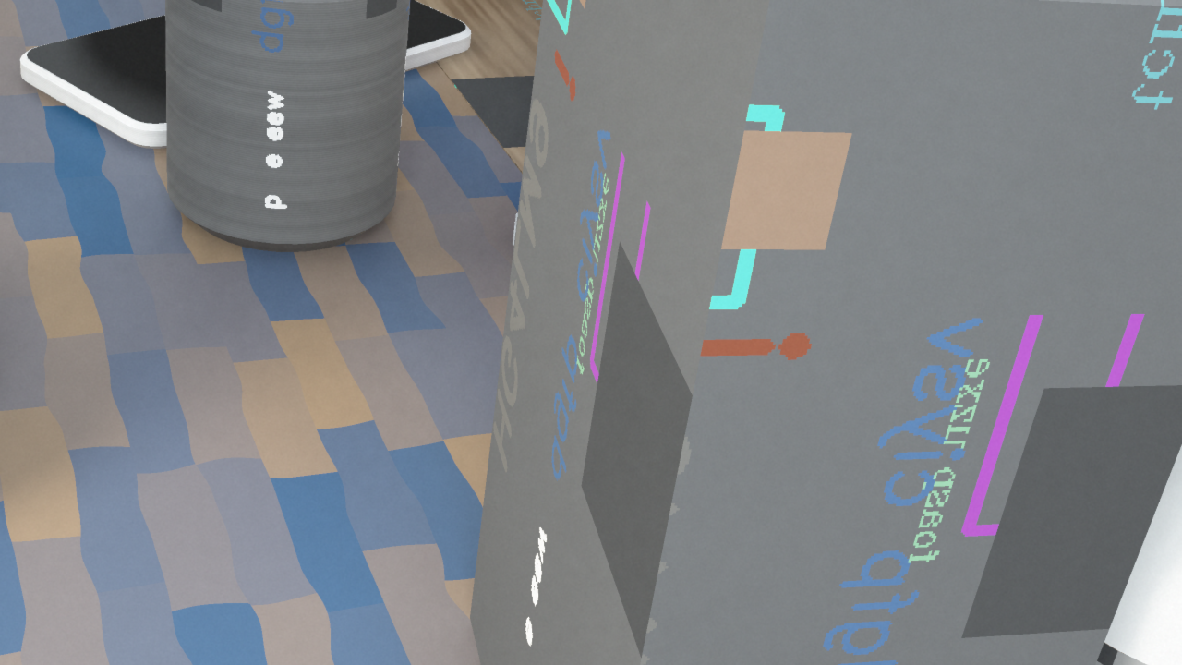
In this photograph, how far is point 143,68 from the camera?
1.698ft

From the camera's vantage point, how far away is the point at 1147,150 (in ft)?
0.614

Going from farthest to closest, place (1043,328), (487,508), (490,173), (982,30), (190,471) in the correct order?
1. (490,173)
2. (190,471)
3. (487,508)
4. (1043,328)
5. (982,30)

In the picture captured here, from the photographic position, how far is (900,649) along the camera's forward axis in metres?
0.224

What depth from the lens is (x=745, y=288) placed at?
185 millimetres

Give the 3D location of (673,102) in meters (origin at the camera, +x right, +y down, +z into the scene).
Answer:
(0.010, -0.028, 0.198)

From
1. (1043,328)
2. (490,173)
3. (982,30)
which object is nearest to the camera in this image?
(982,30)

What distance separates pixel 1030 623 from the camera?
0.745ft

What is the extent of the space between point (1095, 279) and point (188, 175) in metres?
0.299

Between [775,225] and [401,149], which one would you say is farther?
[401,149]

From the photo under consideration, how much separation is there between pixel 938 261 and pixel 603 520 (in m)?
0.067

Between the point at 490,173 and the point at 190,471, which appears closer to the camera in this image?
the point at 190,471

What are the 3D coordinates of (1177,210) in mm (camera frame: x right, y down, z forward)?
(69, -14, 193)

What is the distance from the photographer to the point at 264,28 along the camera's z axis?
40.9 centimetres

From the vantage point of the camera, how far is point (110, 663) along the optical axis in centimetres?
31.2

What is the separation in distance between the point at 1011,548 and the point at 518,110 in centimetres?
35.4

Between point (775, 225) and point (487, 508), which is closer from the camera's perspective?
point (775, 225)

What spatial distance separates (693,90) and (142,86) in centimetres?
35.3

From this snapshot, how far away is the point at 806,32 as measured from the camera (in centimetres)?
16.9

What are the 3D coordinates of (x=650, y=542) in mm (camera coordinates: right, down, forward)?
(8, 27, 209)

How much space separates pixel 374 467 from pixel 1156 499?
0.199m

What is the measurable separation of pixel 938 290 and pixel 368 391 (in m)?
0.229

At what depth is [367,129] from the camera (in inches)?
17.18
